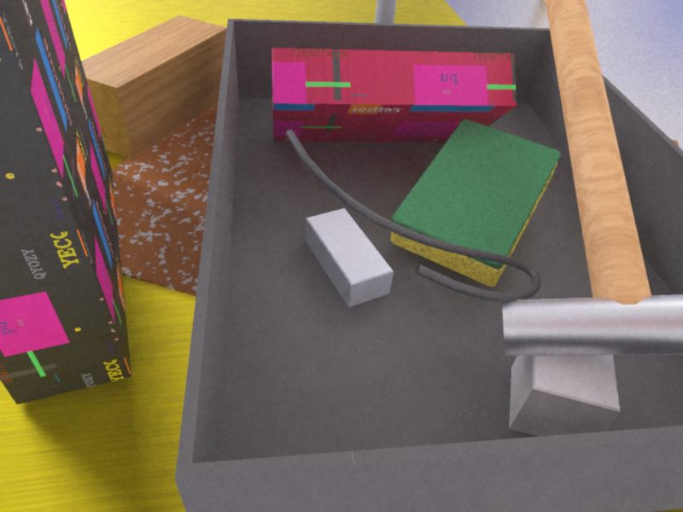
the box @ <387, 93> depth value	36.5 cm
the sponge @ <476, 198> to the point at <545, 411> dist	14.5 cm
nearer of the point at <455, 0> and the sponge @ <476, 198>	the sponge @ <476, 198>
camera depth of the point at <394, 111>	38.0 cm
depth order the point at <210, 427> vs the point at <373, 346> - farther	the point at <373, 346>
the point at <631, 37> depth (from camera)	282.0 cm
